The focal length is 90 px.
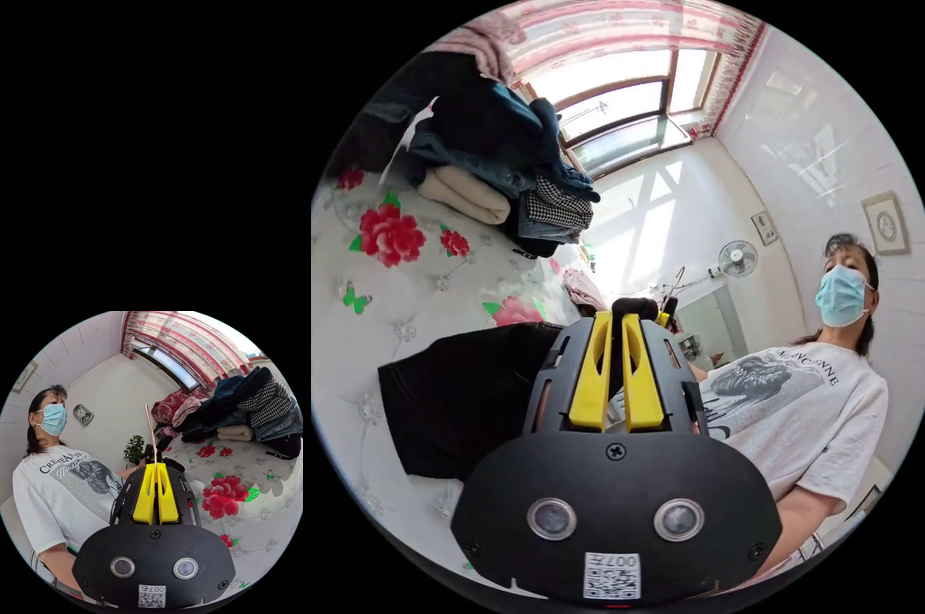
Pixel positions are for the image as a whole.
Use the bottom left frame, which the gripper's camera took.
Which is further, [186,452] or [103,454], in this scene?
[103,454]

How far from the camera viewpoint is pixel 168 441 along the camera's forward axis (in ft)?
4.673

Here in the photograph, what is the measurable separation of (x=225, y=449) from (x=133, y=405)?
6.116 ft

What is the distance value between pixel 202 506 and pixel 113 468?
1738 millimetres

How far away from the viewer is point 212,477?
1.368 ft

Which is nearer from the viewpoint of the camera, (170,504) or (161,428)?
(170,504)

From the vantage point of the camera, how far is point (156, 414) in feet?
5.224

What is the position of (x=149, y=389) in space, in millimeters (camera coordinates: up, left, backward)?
(1738, 67, -1583)

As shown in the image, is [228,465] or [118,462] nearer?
[228,465]

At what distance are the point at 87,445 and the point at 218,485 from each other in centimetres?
211.8

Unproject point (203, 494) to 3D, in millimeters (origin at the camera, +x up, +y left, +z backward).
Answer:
(-141, -262, -393)

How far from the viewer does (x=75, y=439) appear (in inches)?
56.43

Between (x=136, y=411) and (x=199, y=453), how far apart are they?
160.5 centimetres

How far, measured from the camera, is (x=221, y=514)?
0.259 meters

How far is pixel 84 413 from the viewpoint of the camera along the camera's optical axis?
52.79 inches

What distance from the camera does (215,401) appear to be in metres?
0.334

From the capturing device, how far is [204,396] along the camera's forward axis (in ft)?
4.140
